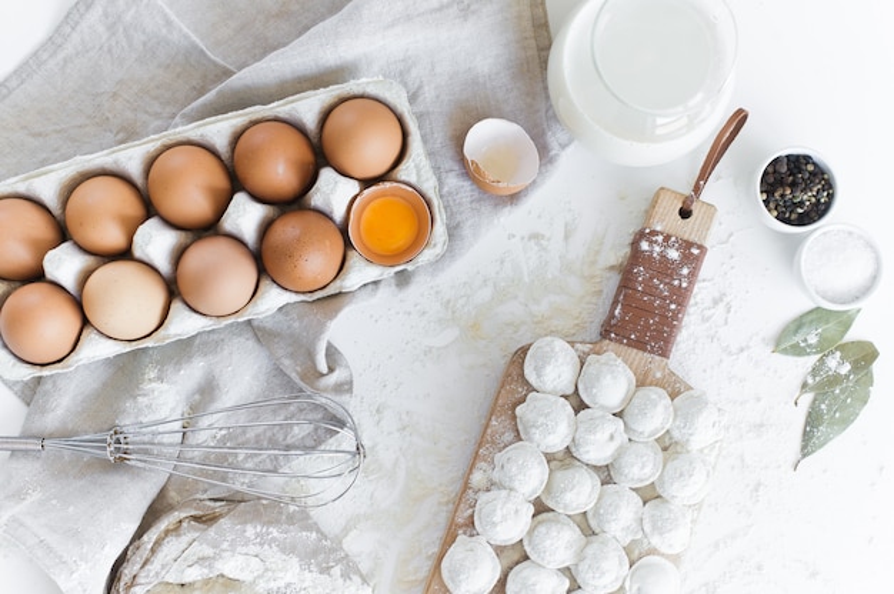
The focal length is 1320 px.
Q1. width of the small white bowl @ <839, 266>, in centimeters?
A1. 4.8

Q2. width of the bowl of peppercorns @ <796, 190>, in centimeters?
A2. 4.8

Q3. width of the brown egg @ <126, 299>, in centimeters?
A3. 4.4

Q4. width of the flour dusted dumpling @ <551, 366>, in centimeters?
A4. 3.4

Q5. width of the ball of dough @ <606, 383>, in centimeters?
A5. 3.3

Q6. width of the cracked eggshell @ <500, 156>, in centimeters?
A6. 4.4

